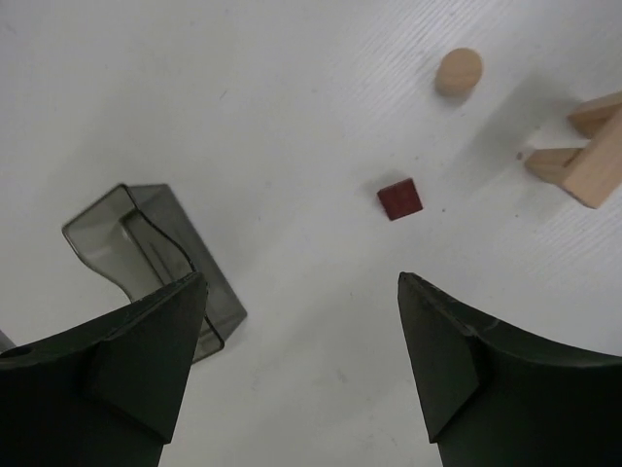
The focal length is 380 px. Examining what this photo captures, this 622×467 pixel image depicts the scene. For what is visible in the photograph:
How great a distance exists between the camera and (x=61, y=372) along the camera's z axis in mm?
66

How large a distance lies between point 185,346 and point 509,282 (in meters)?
0.283

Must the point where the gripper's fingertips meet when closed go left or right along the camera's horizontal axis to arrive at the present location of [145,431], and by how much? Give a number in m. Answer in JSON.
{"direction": "left", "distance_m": 0.038}

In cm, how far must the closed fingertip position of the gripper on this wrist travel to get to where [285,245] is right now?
20.6

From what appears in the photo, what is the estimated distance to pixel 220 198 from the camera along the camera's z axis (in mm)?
358

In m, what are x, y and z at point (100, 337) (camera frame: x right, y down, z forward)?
(-0.048, 0.022, 0.084)

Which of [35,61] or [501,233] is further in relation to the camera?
[35,61]

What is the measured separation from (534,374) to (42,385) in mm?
78

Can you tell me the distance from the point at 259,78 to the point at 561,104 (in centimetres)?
24.1

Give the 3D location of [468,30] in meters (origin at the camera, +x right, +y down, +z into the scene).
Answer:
(0.118, -0.158, 0.286)

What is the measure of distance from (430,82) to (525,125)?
0.265ft

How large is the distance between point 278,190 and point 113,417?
275 mm

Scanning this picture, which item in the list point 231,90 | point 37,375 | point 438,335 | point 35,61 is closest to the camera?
point 37,375

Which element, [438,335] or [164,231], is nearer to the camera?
[438,335]

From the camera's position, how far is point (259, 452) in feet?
1.348

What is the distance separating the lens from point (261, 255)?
1.185ft

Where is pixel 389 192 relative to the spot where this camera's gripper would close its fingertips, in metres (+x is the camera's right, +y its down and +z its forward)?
(0.065, -0.053, 0.150)

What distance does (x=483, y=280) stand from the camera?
0.323 metres

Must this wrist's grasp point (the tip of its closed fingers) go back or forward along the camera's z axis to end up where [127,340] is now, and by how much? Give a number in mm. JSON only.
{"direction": "back", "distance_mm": 60}

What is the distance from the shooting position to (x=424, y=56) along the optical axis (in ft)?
0.973

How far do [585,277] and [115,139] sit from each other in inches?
17.26

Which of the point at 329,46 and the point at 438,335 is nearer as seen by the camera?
the point at 438,335

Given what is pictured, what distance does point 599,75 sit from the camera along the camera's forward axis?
0.275 metres

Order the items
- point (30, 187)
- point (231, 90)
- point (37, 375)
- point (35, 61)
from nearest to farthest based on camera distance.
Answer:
1. point (37, 375)
2. point (231, 90)
3. point (35, 61)
4. point (30, 187)

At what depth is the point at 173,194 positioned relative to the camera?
1.201ft

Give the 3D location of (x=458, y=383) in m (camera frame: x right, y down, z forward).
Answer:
(0.033, 0.033, 0.086)

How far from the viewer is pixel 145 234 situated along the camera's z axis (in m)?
0.382
